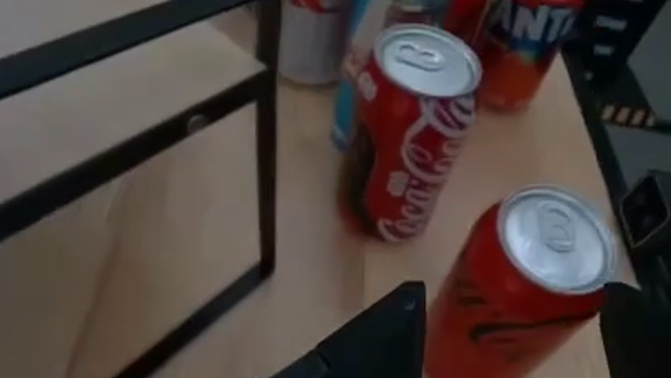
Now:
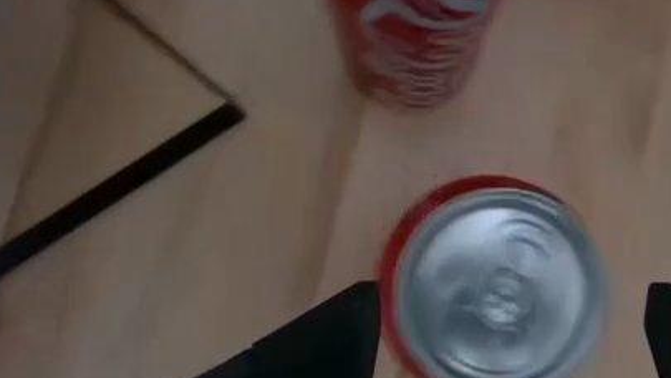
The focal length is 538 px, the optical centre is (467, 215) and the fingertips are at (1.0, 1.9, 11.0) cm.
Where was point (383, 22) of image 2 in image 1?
[420, 135]
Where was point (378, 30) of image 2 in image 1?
[413, 145]
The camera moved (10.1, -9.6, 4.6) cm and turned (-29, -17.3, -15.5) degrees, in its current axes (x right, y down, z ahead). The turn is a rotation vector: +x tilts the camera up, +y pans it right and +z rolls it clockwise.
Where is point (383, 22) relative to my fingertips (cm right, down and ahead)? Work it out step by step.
Match in image 1: (420, 135)
Lens distortion: small
Without the rotation = (420, 135) rotated by (29, 17.3, 15.5) degrees = (671, -191)
Shift in x = 671 - 383 = 288 px
Pixels from centre = 671 - 467 = 204 px
Depth = (focal length · move right - pixels from centre · move ahead) / shift = (538 · 10.1 - 204 · 4.6) / 288 = (5433.8 - 938.4) / 288 = 4495.4 / 288 = 15.6 cm
Right of the camera = (x - centre x) · depth / focal length = (383 - 467) · 15.6 / 538 = -2.4 cm
Down from the camera = (y - centre y) · depth / focal length = (22 - 215) · 15.6 / 538 = -5.6 cm
From the fingertips = (right, down, depth) - fingertips = (-2.4, -5.6, 15.6) - (1.0, 1.9, 11.0) = (-3.4, -7.5, 4.6) cm
Between the fingers? no
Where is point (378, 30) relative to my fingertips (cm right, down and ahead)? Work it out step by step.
Match in image 1: (413, 145)
Lens distortion: small
Without the rotation = (413, 145) rotated by (29, 17.3, 15.5) degrees = (657, -177)
Shift in x = 657 - 378 = 279 px
Pixels from centre = 657 - 467 = 190 px
Depth = (focal length · move right - pixels from centre · move ahead) / shift = (538 · 10.1 - 190 · 4.6) / 279 = (5433.8 - 874) / 279 = 4559.8 / 279 = 16.3 cm
Right of the camera = (x - centre x) · depth / focal length = (378 - 467) · 16.3 / 538 = -2.7 cm
Down from the camera = (y - centre y) · depth / focal length = (30 - 215) · 16.3 / 538 = -5.6 cm
From the fingertips = (right, down, depth) - fingertips = (-2.7, -5.6, 16.3) - (1.0, 1.9, 11.0) = (-3.7, -7.5, 5.3) cm
Between the fingers? no
